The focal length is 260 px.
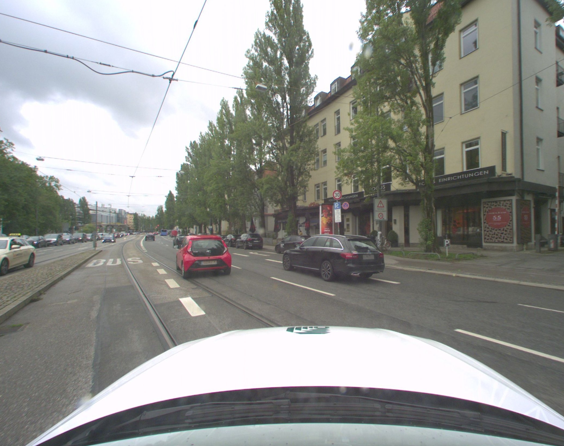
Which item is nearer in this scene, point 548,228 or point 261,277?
point 261,277

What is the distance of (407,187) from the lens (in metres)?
21.8

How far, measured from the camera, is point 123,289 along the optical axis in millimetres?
7468

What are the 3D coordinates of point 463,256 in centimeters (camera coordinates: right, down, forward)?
(1008, 185, 1370)

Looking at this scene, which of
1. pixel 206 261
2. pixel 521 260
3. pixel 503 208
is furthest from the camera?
pixel 503 208

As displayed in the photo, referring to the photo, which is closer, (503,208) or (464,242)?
(503,208)

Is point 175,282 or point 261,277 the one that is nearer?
point 175,282

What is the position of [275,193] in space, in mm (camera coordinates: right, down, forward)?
(-612, -3333, 30891)

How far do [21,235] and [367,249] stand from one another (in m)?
7.62

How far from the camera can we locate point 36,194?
5.42m

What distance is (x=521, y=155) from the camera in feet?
51.4

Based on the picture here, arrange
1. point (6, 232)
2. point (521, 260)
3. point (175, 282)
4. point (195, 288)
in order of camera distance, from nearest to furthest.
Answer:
point (6, 232) < point (195, 288) < point (175, 282) < point (521, 260)

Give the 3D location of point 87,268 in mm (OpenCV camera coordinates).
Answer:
(-8512, 1981, 12361)

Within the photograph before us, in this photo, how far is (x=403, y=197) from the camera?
20.8 metres

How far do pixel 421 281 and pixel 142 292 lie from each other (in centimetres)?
793

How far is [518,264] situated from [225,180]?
149 feet

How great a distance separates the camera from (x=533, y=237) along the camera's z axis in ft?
52.4

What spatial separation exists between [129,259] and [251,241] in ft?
37.7

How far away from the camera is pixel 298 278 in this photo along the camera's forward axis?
8.61m

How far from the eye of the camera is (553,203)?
17.7 metres

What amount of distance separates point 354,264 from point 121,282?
7.16 m

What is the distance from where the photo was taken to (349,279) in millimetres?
7304

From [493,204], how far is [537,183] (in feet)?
11.8
